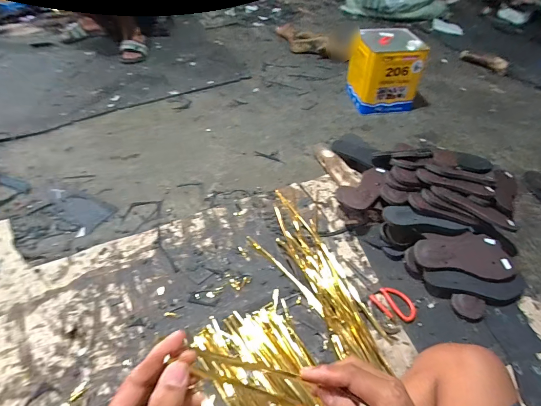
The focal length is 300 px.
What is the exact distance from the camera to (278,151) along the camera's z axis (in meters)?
1.10

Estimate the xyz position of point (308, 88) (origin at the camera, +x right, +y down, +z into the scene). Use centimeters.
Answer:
(18.1, -53.3, 140.0)

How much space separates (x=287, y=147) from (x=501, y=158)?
31.14 inches

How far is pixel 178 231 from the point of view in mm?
874

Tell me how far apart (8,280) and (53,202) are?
242 mm

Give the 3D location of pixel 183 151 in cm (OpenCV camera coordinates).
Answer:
(-29.5, -17.7, 109.8)

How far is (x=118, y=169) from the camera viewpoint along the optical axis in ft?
3.46

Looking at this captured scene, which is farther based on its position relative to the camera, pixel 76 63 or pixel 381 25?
pixel 381 25

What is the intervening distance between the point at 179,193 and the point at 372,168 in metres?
0.61

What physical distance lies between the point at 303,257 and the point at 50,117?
1.12m

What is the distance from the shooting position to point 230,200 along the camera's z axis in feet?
3.14

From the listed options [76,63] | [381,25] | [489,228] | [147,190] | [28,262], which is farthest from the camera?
[381,25]

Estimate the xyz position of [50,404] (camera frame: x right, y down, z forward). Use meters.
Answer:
(-0.404, 0.375, 0.617)

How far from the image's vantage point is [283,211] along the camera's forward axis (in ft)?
2.98

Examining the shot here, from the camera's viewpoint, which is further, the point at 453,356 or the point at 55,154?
the point at 55,154

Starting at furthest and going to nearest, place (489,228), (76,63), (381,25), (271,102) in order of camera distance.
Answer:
(381,25), (76,63), (271,102), (489,228)

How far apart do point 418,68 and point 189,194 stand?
97.5 cm

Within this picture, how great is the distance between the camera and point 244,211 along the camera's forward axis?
2.985ft

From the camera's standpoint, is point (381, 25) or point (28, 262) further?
point (381, 25)

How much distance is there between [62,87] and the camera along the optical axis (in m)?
1.37

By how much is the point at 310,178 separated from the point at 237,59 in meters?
0.95

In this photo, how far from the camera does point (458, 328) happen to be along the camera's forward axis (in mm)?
642

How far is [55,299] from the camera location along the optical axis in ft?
2.48
